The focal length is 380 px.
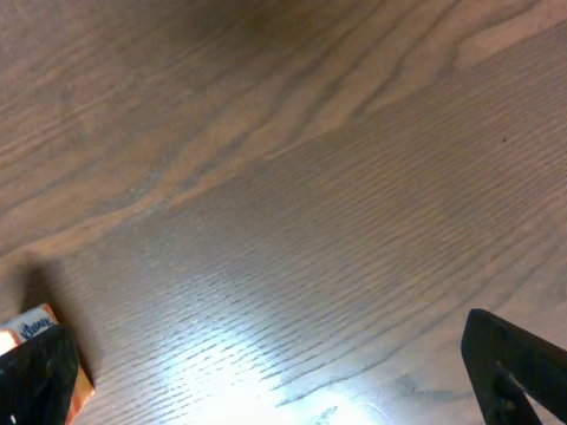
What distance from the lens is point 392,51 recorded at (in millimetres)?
263

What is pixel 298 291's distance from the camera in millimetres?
271

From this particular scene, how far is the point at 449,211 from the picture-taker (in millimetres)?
273

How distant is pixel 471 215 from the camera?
274 millimetres

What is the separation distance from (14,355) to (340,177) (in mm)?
222

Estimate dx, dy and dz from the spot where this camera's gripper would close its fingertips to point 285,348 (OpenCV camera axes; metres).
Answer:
(0.007, 0.063, 0.179)

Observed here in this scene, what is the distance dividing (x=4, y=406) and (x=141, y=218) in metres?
0.202

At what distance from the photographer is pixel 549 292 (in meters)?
0.282

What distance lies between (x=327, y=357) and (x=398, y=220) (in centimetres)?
10.9

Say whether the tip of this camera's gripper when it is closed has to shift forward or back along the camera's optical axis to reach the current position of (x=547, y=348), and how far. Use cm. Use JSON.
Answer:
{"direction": "back", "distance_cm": 2.1}

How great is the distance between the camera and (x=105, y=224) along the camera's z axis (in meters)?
0.260

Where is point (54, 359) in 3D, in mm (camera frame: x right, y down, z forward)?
(-52, 34, 84)

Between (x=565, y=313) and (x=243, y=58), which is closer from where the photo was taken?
(x=243, y=58)

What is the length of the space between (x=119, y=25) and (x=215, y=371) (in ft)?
0.818

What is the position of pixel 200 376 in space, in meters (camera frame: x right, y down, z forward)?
(-0.060, 0.118, 0.272)

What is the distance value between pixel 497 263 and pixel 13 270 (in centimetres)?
34.2

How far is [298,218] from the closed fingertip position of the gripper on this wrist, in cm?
17.6

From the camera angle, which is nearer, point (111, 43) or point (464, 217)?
point (111, 43)

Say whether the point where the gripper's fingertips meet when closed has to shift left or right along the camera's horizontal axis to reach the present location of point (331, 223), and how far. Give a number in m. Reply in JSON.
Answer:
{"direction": "right", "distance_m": 0.039}

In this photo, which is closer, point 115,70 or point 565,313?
point 115,70

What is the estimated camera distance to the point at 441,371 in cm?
28.2

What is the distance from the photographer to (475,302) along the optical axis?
27.9 centimetres

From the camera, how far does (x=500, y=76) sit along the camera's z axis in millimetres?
269

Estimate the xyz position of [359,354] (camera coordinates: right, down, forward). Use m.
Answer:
(0.054, 0.102, 0.277)
